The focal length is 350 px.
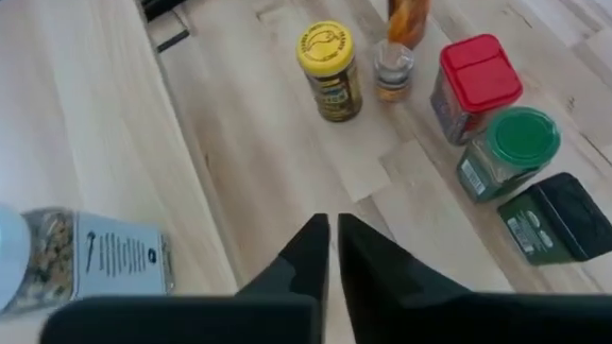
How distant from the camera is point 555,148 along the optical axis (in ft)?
0.73

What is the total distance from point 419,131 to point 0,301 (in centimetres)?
34.0

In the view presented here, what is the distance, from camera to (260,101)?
415 millimetres

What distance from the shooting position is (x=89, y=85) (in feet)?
0.93

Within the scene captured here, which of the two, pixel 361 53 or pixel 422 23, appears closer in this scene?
pixel 422 23

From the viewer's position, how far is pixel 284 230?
0.36m

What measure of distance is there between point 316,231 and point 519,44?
381mm

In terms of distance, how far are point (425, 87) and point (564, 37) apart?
14.6 centimetres

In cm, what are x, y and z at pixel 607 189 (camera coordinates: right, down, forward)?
(26.8, 1.6, 30.2)

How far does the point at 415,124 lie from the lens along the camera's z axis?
361 mm

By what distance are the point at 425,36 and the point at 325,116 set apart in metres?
0.15

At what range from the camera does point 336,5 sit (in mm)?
430

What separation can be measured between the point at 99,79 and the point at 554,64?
429 mm

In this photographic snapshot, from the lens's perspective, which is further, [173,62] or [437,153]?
[173,62]

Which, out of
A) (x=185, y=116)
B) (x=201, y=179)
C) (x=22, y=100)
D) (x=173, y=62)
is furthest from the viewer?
(x=173, y=62)

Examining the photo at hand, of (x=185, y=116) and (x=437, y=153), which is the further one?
(x=185, y=116)

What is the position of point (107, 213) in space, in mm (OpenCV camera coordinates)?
(-140, 30, 242)

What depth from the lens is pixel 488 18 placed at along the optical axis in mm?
377

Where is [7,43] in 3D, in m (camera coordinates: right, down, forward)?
(-0.284, -0.123, 0.325)

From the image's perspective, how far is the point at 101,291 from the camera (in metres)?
0.16

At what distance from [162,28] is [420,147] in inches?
15.50

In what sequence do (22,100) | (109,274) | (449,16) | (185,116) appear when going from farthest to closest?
1. (185,116)
2. (449,16)
3. (22,100)
4. (109,274)

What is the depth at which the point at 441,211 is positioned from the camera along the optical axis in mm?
330
